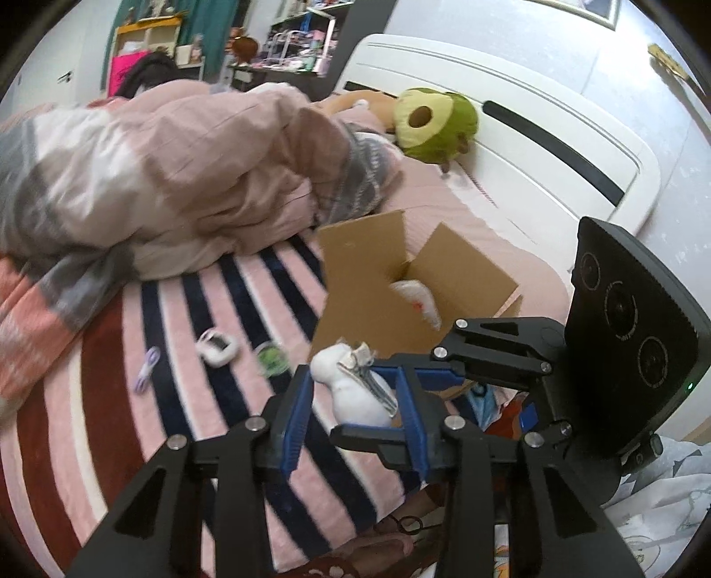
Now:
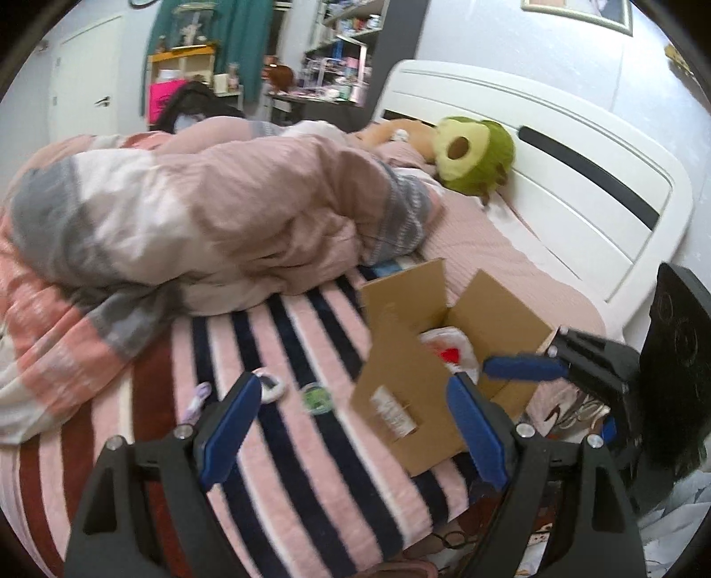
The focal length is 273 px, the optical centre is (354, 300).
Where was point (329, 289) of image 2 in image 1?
[283, 249]
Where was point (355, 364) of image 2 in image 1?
[310, 322]
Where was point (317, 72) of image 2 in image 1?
[281, 44]
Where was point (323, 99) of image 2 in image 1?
[286, 69]
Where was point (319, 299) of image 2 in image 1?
[272, 259]
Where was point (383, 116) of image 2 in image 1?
[345, 87]
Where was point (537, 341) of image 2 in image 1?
[503, 295]
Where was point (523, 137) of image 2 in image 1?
[488, 111]
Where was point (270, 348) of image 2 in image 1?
[222, 308]
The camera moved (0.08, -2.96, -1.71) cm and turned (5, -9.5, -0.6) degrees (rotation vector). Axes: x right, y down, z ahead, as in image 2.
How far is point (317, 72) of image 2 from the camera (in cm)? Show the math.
Match in image 1: (281, 44)
Lens distortion: too large to triangulate
Estimated depth ≈ 161.1 cm
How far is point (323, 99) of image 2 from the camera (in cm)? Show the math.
Match in image 1: (286, 69)
Lens distortion: too large to triangulate
Estimated depth ≈ 116.4 cm
